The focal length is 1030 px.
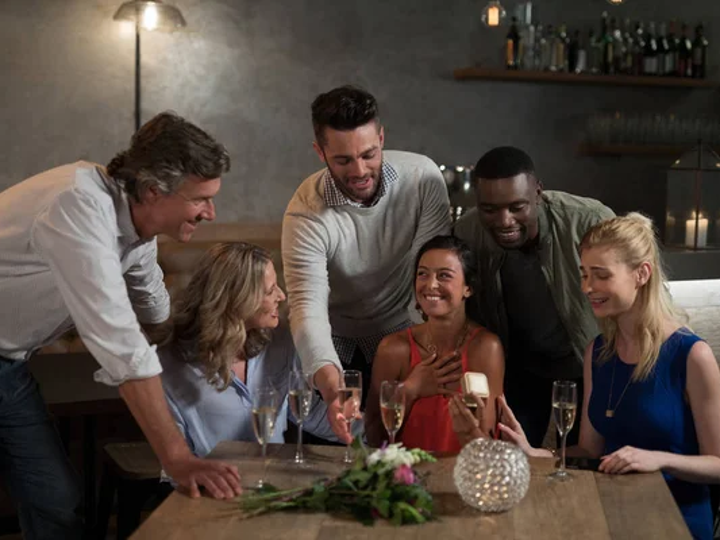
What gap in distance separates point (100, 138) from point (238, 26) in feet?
3.17

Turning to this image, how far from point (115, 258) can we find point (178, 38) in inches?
142

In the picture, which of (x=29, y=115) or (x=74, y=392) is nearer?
(x=74, y=392)

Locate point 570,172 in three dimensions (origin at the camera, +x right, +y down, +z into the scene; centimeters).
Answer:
(130, -60, 634)

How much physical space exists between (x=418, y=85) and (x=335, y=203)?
317 cm

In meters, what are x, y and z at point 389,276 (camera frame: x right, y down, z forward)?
(0.09, 0.02, 3.07)

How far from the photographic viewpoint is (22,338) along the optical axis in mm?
2343

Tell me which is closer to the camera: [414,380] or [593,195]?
[414,380]

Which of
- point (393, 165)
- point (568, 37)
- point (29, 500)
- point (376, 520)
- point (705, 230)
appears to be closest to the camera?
point (376, 520)

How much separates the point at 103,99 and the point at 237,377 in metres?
3.05

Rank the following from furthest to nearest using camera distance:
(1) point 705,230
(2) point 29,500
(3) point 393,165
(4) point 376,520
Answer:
(1) point 705,230 → (3) point 393,165 → (2) point 29,500 → (4) point 376,520

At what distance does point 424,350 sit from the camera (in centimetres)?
281

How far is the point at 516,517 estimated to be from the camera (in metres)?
1.93

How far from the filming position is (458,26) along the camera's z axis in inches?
236

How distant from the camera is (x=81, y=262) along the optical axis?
2044mm

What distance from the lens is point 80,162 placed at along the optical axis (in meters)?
2.37

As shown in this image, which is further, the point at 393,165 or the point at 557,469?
the point at 393,165

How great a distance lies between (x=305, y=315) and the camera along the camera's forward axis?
2797 millimetres

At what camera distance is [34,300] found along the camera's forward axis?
2310mm

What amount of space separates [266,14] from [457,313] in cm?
331

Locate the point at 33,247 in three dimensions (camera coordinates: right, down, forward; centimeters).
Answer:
(-71, -5, 222)

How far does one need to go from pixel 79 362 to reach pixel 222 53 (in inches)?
87.5

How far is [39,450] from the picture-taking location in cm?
246
